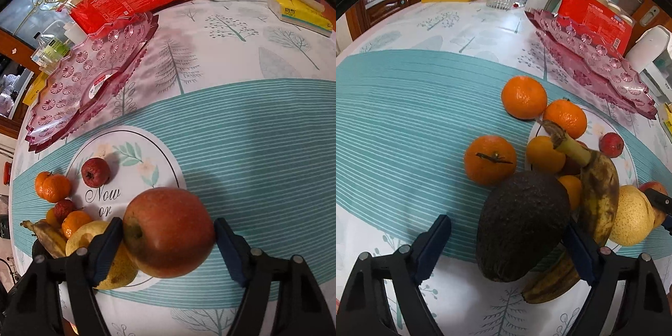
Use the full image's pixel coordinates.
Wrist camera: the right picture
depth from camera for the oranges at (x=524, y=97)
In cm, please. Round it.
13

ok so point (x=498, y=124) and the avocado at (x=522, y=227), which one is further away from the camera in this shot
point (x=498, y=124)

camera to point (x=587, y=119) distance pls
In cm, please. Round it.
19

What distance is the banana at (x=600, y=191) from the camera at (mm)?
95

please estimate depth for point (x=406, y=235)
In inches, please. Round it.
4

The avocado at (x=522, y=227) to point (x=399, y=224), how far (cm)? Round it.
10

